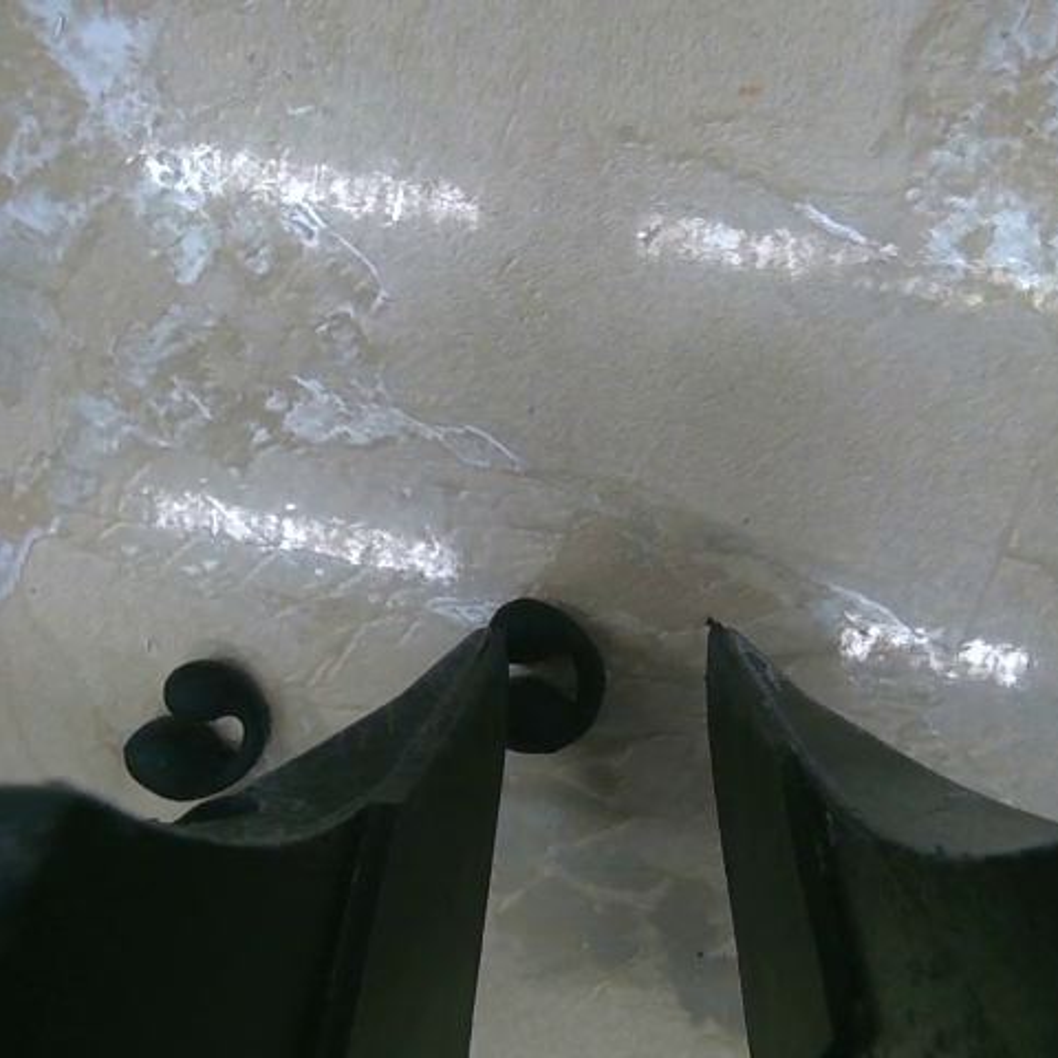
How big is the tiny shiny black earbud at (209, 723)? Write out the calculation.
Real span ≈ 2.7 cm
Opposite edges: (163, 797), (243, 670)
Span in pixels = √((243 − 163)² + (797 − 670)²) = 150 px
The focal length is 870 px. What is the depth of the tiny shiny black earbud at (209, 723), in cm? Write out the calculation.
Distance = focal length × real span ÷ span in pixels = 870 × 2.7 ÷ 150 = 15.7 cm
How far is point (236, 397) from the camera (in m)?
0.159
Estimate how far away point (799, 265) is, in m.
0.142
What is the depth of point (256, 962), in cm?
5.3
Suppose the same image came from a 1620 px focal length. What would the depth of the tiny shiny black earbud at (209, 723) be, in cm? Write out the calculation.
Distance = focal length × real span ÷ span in pixels = 1620 × 2.7 ÷ 150 = 29.2 cm
